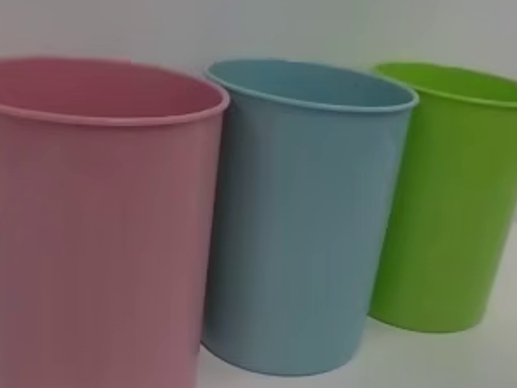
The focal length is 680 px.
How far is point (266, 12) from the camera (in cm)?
57.5
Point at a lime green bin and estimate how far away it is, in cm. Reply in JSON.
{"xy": [466, 161], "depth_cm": 56.7}
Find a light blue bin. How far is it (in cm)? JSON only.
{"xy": [305, 180], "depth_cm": 47.2}
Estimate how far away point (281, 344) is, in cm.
53.4
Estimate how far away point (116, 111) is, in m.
0.49
